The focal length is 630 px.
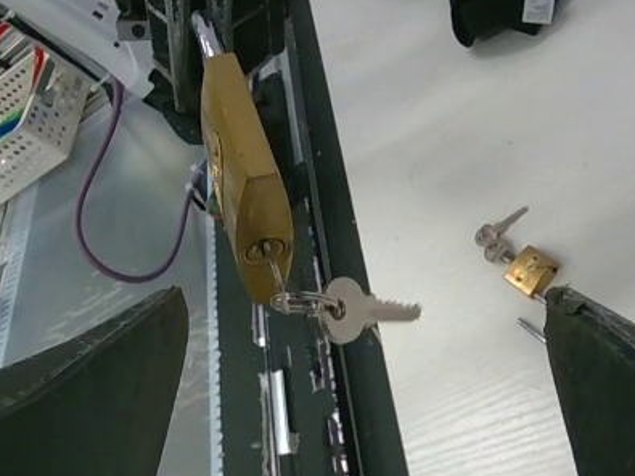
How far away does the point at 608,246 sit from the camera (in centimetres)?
40.1

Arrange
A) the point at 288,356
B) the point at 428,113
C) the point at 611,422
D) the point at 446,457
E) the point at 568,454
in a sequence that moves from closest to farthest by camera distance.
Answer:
the point at 611,422, the point at 568,454, the point at 446,457, the point at 288,356, the point at 428,113

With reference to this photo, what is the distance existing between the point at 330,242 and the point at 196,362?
0.165 meters

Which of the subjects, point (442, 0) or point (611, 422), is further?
point (442, 0)

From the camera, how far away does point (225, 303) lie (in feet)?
1.958

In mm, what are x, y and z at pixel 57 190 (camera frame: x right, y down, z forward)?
(-371, -68, 930)

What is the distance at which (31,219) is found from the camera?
93.7 cm

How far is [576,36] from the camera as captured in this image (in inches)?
19.43

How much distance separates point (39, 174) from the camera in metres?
0.971

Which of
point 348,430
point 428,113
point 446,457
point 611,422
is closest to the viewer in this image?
point 611,422

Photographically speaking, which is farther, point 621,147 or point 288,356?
point 288,356

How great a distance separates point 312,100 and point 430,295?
29.0 cm

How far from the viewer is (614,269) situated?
0.392 m

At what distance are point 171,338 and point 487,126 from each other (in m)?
0.422

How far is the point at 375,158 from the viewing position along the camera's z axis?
1.874 ft

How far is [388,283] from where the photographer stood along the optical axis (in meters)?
0.498

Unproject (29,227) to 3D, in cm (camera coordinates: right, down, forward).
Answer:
(-40.6, -1.5, 92.6)

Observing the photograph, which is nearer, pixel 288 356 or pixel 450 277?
pixel 450 277

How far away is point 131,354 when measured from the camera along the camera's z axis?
11.8cm

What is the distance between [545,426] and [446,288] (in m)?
0.126

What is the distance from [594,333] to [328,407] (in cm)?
38.3

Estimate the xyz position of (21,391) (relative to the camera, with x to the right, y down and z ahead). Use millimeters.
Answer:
(-40, 21, 90)

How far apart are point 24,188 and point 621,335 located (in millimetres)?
1023
